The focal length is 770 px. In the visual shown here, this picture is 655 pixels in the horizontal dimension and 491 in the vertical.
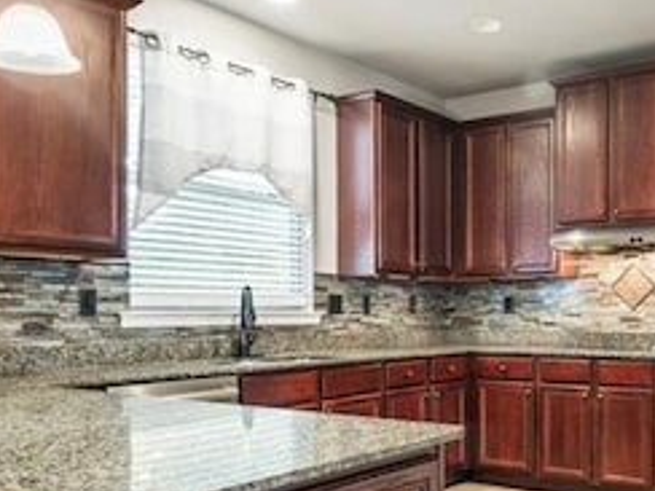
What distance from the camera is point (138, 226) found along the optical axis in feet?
12.8

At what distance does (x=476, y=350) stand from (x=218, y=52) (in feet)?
7.50

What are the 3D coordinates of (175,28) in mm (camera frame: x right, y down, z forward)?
(-692, -1045, 4148)

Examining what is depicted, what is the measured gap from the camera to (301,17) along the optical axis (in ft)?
14.5

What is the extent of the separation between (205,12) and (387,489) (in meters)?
3.41

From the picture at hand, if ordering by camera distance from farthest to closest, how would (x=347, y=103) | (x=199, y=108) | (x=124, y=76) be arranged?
(x=347, y=103), (x=199, y=108), (x=124, y=76)

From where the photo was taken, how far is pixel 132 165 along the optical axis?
12.6 feet

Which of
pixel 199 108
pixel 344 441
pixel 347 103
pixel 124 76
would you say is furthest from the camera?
pixel 347 103

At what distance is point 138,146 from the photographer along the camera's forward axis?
153 inches

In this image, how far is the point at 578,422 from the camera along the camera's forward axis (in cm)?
427

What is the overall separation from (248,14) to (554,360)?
8.48 feet

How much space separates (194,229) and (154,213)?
0.25m

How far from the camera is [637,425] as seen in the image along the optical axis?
4025mm

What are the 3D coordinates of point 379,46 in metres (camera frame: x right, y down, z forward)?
(0.36, -1.19, 4.83)

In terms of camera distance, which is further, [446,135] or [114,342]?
[446,135]

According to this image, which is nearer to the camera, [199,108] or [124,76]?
[124,76]

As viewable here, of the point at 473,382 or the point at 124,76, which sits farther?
the point at 473,382

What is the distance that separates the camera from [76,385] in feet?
9.46

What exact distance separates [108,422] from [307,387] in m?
2.04

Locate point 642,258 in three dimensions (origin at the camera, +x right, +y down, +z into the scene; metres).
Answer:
(2.05, 0.08, 4.71)

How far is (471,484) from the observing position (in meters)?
4.78

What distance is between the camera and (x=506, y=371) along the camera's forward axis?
4641mm

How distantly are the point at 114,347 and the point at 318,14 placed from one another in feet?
6.69
